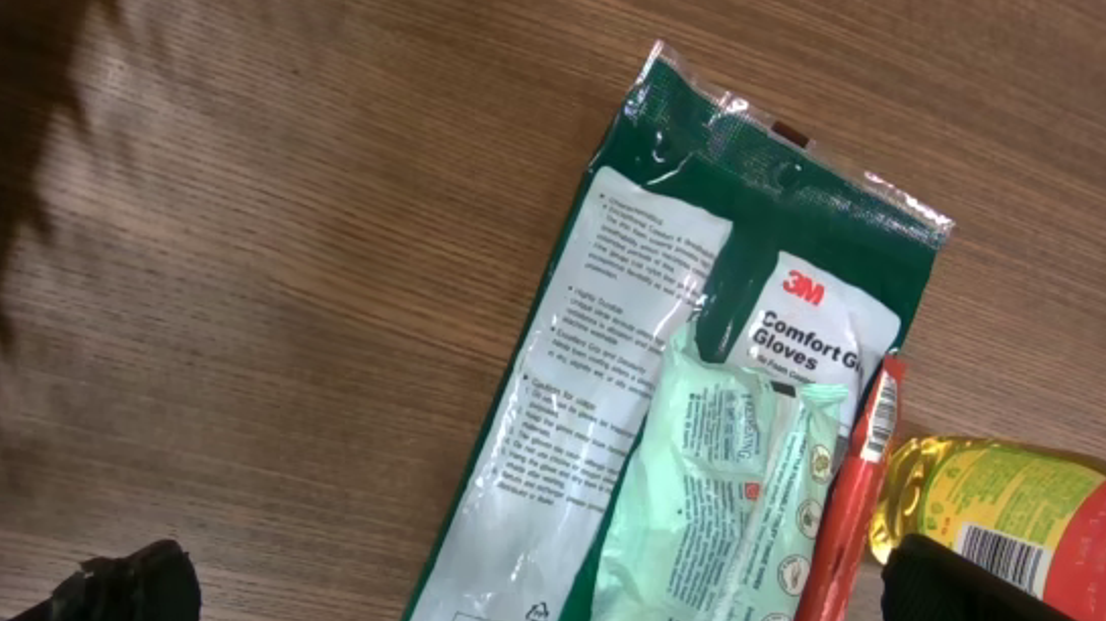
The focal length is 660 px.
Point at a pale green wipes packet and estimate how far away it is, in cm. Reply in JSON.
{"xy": [705, 563], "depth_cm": 19.8}
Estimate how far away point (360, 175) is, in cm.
22.5
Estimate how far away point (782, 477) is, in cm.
21.5
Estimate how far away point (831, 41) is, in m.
0.255
